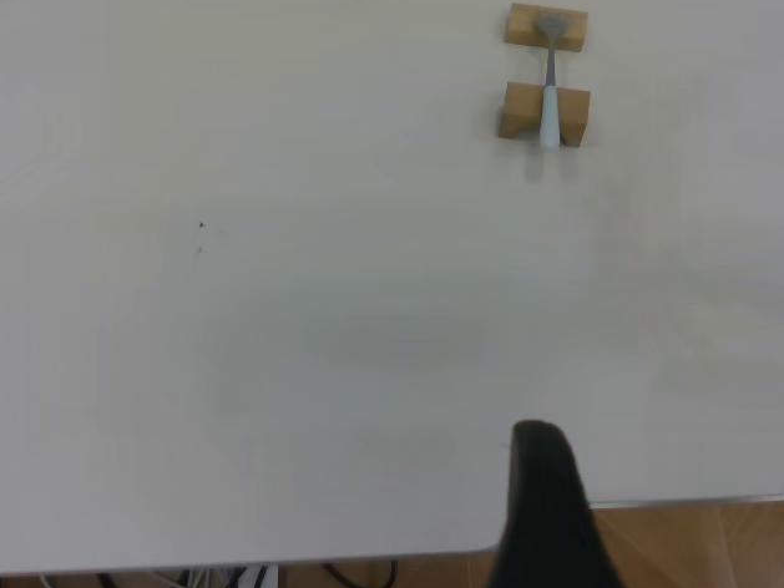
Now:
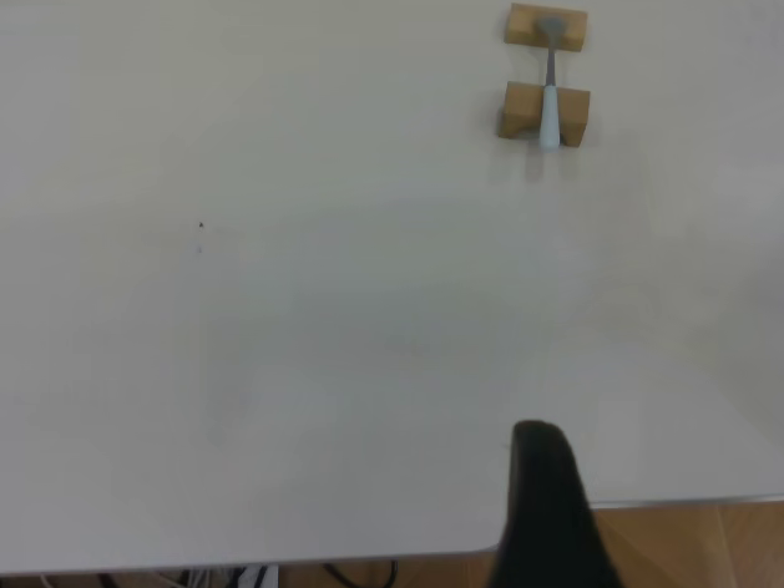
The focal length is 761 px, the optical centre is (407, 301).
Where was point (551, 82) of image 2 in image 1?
[551, 83]
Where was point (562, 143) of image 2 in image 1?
[563, 144]
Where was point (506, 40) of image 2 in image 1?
[506, 40]
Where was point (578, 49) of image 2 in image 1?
[579, 49]
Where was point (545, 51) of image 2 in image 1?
[545, 51]
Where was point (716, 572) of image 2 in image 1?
[715, 573]
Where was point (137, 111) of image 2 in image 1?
[137, 111]
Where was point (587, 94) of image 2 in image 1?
[587, 94]
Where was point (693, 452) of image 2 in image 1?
[693, 452]
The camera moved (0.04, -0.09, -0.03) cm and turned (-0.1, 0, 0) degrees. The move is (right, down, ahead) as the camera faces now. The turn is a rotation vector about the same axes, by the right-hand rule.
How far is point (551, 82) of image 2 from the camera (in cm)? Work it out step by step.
Same point in image 1: (551, 83)
Lens distortion: small
With the camera's turn undone = (551, 83) rotated by (0.1, 0, 0) degrees = (551, 82)
Parallax in x = 551 - 551 = 0 px, too small to triangulate
Depth ≈ 58.3 cm
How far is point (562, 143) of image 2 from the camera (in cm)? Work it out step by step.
Same point in image 1: (563, 144)
Lens distortion: small
With the camera's turn undone = (563, 144) rotated by (0.1, 0, 0) degrees = (563, 143)
Parallax in x = 563 - 562 = 1 px, too small to triangulate
Depth ≈ 56.4 cm
